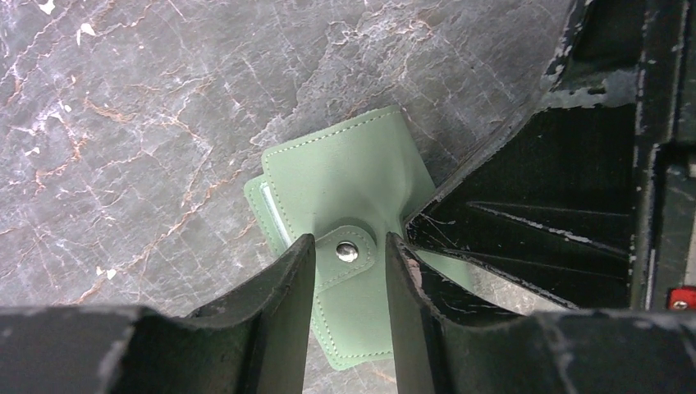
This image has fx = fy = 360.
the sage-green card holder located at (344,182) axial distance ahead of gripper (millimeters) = 16
